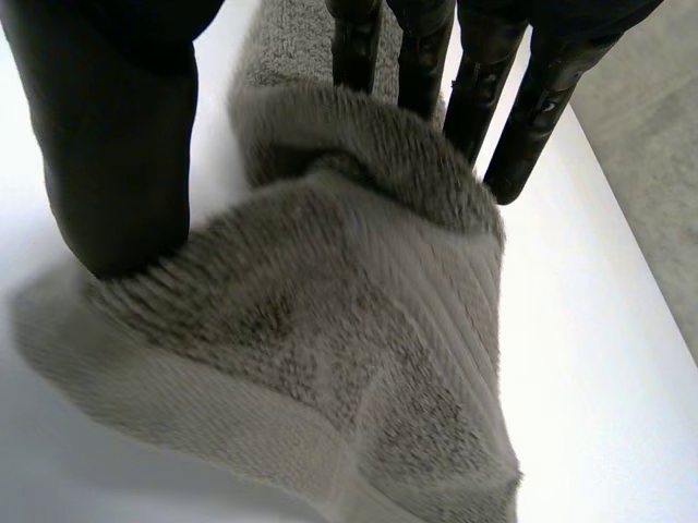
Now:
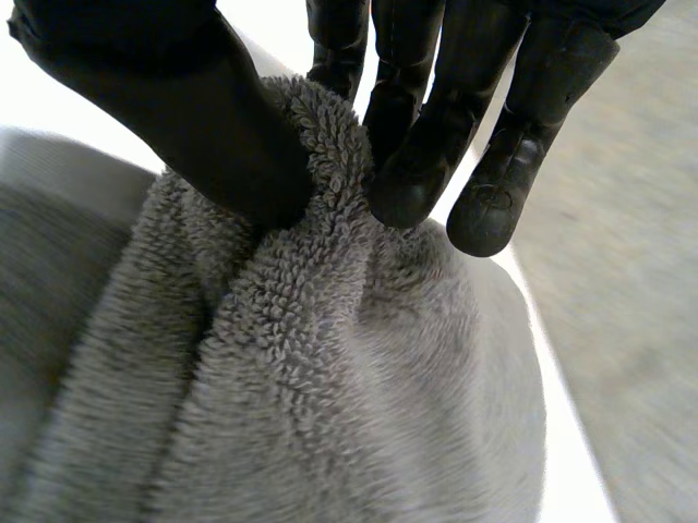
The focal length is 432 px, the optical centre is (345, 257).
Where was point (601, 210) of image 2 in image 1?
out of view
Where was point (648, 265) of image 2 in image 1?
out of view
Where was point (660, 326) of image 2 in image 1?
out of view
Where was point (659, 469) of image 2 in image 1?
out of view
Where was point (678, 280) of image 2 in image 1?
out of view
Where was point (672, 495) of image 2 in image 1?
out of view
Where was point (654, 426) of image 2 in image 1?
out of view
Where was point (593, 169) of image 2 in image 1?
out of view
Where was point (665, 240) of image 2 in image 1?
out of view
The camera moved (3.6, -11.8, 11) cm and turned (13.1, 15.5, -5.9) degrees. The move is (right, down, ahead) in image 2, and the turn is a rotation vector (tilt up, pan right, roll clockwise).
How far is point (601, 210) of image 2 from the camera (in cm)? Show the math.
Match in image 1: out of view, so can't triangulate
Depth ≈ 60.1 cm
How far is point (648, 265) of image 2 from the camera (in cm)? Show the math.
Match in image 1: out of view, so can't triangulate
Depth ≈ 55.4 cm
